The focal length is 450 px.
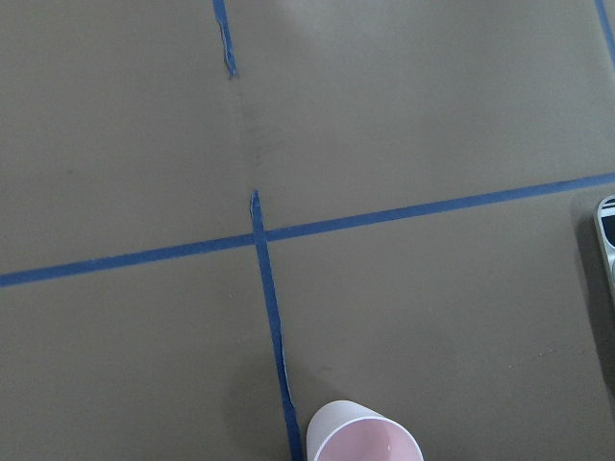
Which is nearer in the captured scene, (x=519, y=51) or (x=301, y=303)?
(x=301, y=303)

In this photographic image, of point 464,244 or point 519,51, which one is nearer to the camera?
point 464,244

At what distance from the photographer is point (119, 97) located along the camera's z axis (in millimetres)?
377

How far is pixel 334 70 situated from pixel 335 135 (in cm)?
6.2

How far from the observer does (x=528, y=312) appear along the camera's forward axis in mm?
412

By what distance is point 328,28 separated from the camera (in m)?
0.415

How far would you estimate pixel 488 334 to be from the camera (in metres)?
0.404

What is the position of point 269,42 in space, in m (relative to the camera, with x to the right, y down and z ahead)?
(-0.035, -0.172, 0.404)

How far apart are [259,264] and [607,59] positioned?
41.1 centimetres

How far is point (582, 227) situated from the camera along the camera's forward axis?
0.431m

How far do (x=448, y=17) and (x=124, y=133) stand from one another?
32.2cm

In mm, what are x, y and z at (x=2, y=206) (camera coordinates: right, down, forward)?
(-243, -22, 353)

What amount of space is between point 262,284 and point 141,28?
246mm

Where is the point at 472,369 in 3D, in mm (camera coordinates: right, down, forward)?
(146, 121, 398)

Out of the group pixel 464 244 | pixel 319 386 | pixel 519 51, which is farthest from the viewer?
pixel 519 51

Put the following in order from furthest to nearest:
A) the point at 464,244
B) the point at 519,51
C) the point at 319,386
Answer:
the point at 519,51 → the point at 464,244 → the point at 319,386

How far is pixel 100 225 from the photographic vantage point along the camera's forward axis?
0.364 meters

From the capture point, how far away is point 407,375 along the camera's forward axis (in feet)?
1.276

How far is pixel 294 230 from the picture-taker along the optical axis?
38.8cm

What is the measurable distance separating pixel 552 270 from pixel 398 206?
16.0cm

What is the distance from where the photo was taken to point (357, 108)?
1.345 ft

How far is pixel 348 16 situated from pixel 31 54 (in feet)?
0.912

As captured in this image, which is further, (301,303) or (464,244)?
(464,244)
